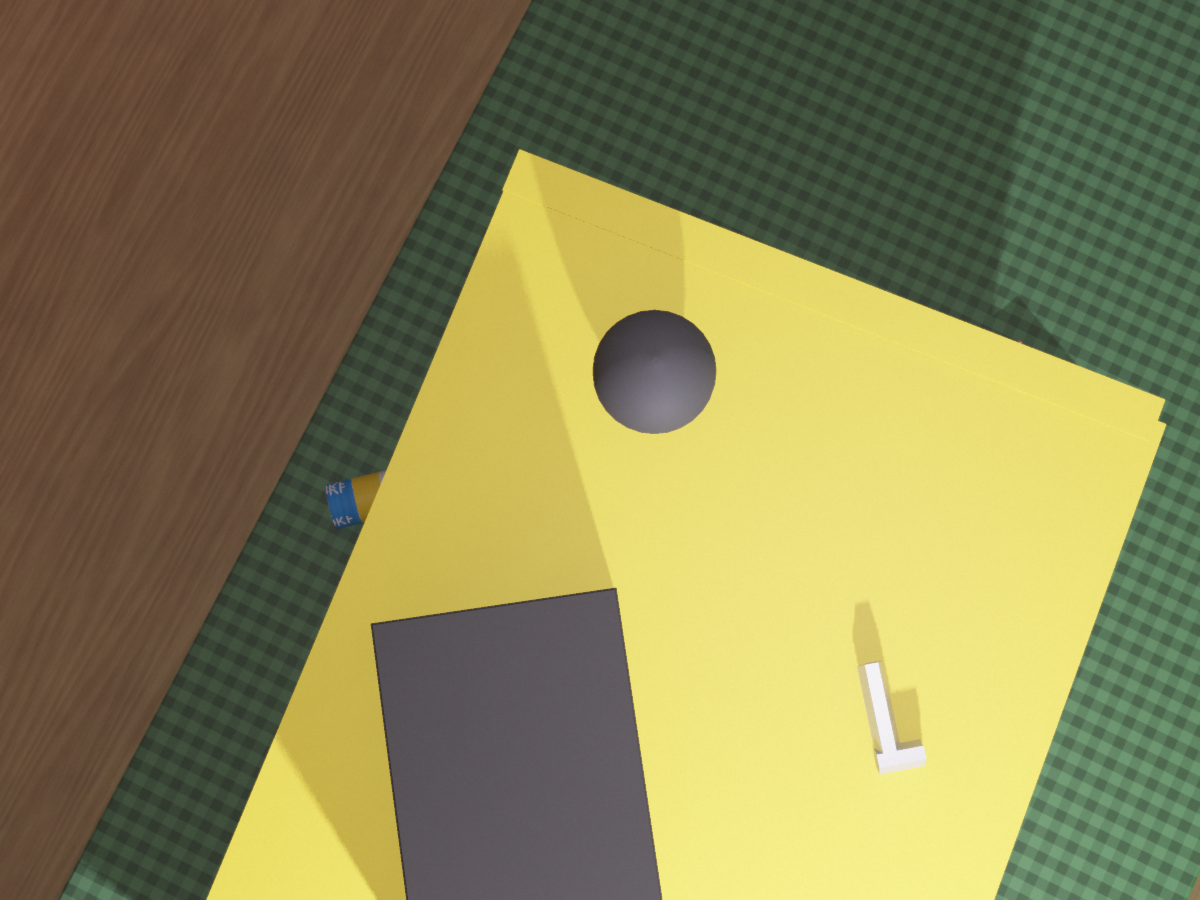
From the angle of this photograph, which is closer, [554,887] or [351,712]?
[554,887]

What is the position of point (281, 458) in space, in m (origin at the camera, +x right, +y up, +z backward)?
(-0.285, -0.008, -1.705)

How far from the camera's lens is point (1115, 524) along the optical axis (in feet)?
2.273

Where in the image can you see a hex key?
[885, 723]

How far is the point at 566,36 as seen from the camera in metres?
1.131

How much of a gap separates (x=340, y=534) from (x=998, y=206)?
16.84 inches

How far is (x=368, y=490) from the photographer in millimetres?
1067

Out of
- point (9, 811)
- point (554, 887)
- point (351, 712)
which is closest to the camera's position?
point (554, 887)

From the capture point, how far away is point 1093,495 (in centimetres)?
69.4

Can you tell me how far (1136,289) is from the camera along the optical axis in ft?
3.639

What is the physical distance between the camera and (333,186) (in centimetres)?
174.0

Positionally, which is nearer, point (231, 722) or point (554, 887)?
point (554, 887)

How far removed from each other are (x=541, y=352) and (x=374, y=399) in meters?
0.413

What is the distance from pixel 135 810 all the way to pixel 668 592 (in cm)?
49.7

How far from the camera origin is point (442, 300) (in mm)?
1109

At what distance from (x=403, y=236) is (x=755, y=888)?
113.9 centimetres

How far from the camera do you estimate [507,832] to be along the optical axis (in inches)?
25.25

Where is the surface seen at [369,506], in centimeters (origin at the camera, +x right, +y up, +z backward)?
(-12.9, -3.2, -106.7)
